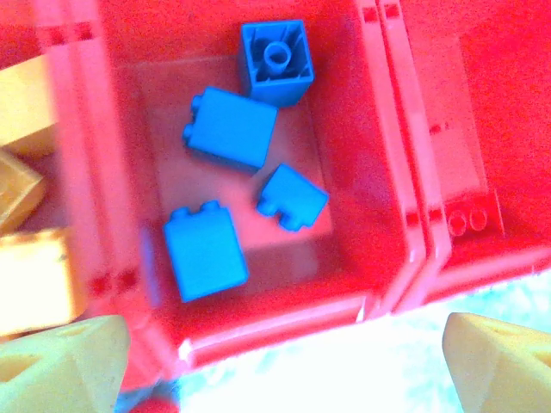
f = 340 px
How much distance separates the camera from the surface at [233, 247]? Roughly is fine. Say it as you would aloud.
seventeen centimetres

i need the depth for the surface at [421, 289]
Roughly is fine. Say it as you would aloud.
sixteen centimetres

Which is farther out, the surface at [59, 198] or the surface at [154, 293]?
the surface at [59, 198]

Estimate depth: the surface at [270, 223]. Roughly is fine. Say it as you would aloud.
twenty centimetres

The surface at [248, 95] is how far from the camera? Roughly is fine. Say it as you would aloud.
eighteen centimetres

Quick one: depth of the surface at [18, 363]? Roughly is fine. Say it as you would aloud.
seven centimetres

